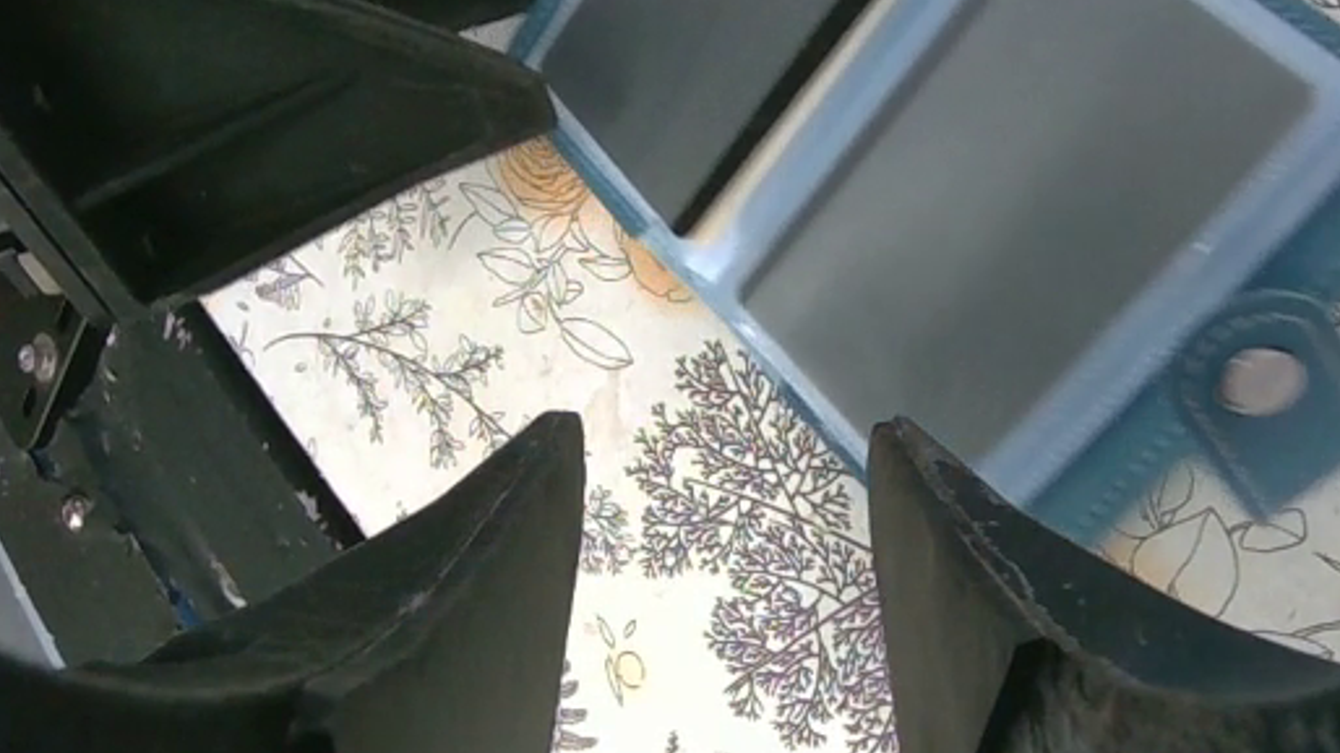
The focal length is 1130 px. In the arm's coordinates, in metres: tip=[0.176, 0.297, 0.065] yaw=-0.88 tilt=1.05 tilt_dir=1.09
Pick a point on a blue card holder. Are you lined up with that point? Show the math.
Blue card holder: at (1023, 168)
Spot straight below the gripper: (916, 421)
Offset right in the image ≈ 0.022 m
Offset up in the image ≈ 0.041 m
Image right, in the arm's axes = (cos(yaw), sin(yaw)) = (cos(-0.88), sin(-0.88)) = (0.637, -0.771)
Image up, in the arm's axes = (-sin(yaw), cos(yaw)) = (0.771, 0.637)
Move = offset right × image right + offset up × image up = 0.022 × (0.637, -0.771) + 0.041 × (0.771, 0.637) = (0.046, 0.009) m
New position = tip + move = (0.176, 0.297) + (0.046, 0.009) = (0.222, 0.306) m
Distance to move = √(0.046² + 0.009²) = 0.047 m
Lined up (within 0.02 m)? 0.047 ≥ 0.02, so no
